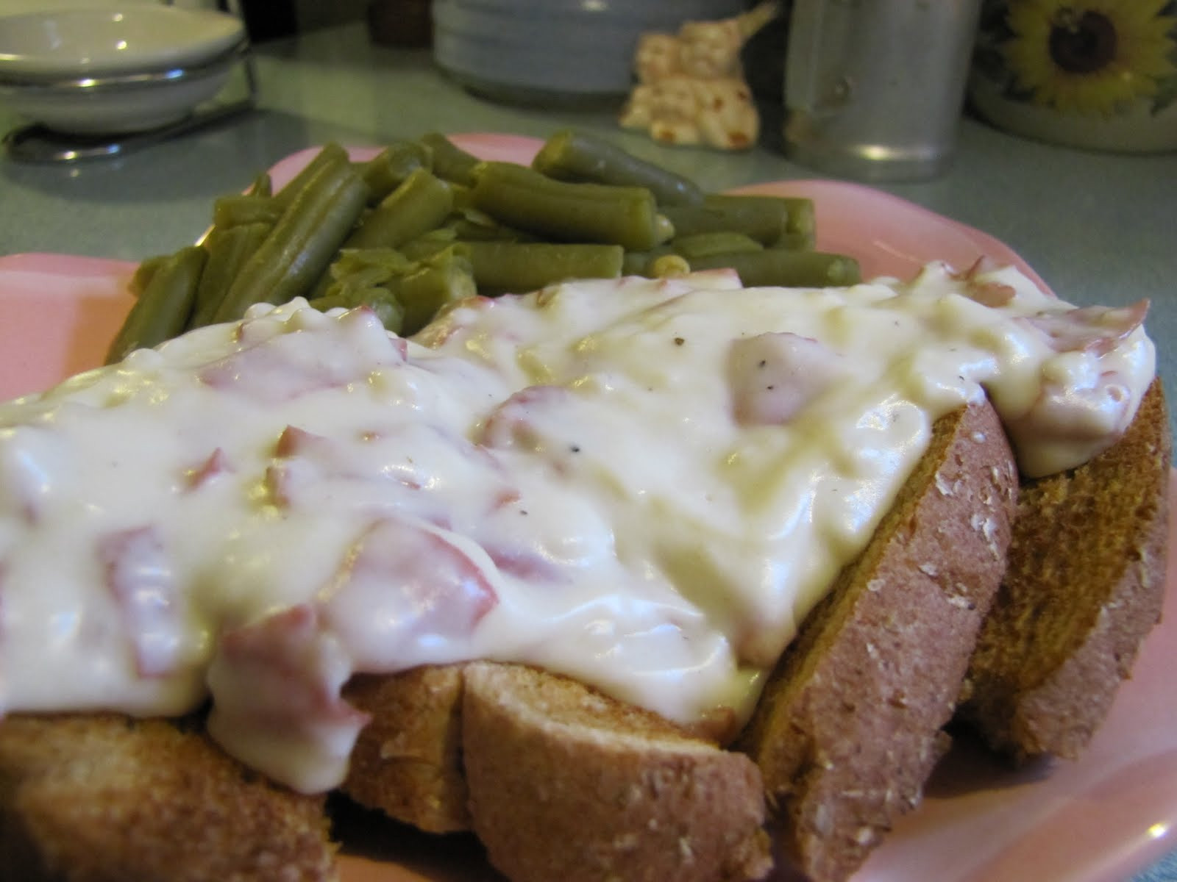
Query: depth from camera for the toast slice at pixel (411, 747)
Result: approximately 7.1 inches
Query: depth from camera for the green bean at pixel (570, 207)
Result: approximately 10.7 inches
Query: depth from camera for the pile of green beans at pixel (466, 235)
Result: approximately 10.9 inches
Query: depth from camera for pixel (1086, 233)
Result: approximately 13.6 inches
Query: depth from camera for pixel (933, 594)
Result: approximately 7.5 inches
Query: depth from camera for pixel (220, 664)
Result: approximately 6.8 inches
